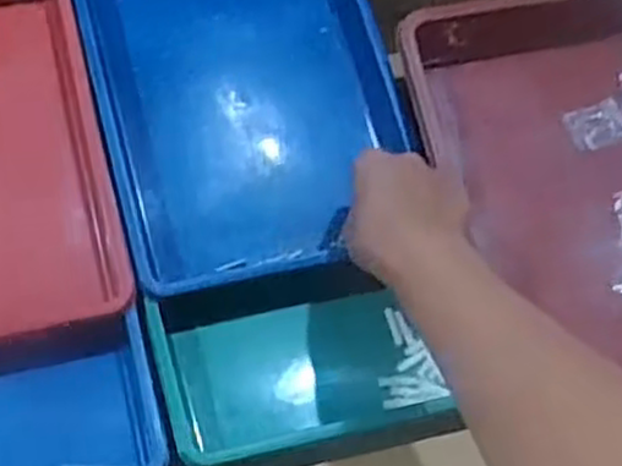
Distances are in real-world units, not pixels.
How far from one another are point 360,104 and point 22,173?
0.281 metres

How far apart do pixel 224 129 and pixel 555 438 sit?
395mm

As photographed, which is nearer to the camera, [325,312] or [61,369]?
[61,369]

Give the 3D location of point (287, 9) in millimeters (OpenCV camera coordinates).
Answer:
(-22, -192, 773)

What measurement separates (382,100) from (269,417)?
27.5 cm

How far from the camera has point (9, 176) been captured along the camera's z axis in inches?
26.96

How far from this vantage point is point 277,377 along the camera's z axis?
0.669 metres

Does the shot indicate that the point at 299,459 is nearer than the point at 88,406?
No

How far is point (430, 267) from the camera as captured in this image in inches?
20.68

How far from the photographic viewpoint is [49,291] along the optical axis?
64.8cm

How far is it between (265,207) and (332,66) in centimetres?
14.0

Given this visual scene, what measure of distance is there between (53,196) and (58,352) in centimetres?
12.9

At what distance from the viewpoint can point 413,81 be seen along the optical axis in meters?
0.702

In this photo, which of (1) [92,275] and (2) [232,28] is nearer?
(1) [92,275]

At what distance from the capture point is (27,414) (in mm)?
614

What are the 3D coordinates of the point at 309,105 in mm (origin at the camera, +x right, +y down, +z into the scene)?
(-3, -105, 739)

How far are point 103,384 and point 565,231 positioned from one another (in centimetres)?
38.1

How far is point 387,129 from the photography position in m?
0.736

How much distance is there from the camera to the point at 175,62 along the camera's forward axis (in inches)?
28.39

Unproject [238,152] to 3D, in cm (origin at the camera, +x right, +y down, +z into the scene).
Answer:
(-5.9, -6.5, 71.2)

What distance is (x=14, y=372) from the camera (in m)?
0.624
